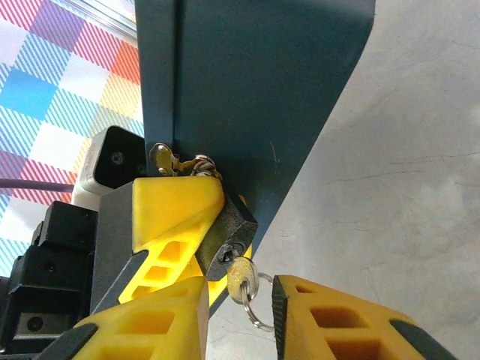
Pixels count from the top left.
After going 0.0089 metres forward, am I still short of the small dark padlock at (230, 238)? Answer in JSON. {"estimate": true}
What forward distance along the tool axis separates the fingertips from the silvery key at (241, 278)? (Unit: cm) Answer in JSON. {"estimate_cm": 1.6}
